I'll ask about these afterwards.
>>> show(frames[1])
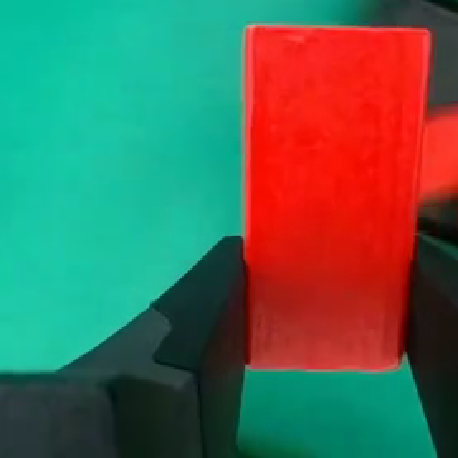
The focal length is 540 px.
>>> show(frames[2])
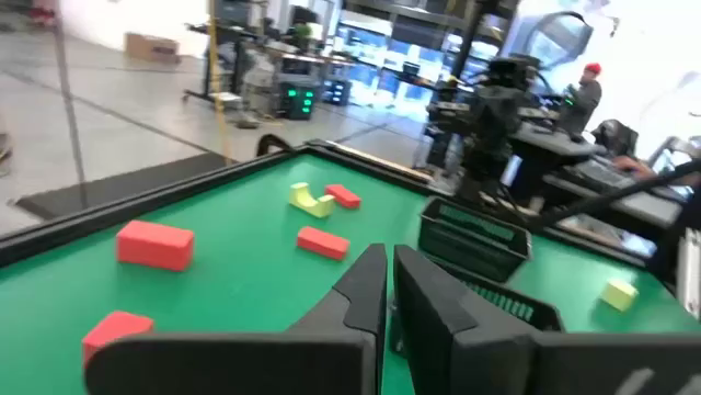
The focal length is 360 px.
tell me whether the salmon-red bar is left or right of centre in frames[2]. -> Left
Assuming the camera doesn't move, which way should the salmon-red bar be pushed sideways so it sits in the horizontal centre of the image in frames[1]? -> Left
